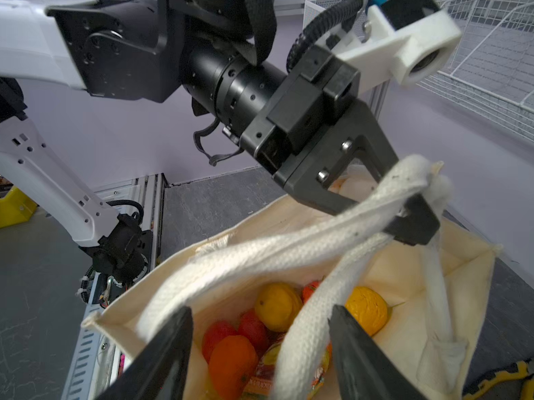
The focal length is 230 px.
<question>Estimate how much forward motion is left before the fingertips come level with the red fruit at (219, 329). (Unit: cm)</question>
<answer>About 15.9 centimetres.</answer>
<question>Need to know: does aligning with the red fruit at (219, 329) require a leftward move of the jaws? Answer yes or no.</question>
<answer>Yes.</answer>
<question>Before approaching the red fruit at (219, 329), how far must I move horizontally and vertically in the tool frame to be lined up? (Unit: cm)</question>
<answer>Left by 5.9 centimetres, down by 25.0 centimetres.</answer>
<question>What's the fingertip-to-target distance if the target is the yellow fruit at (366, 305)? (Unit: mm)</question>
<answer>About 298 millimetres.</answer>
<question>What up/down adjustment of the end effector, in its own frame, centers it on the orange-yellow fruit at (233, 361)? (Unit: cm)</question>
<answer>Down by 24.3 centimetres.</answer>
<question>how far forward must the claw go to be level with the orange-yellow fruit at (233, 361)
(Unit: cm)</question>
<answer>About 11.4 centimetres.</answer>
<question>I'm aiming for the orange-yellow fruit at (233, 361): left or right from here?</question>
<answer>Left.</answer>
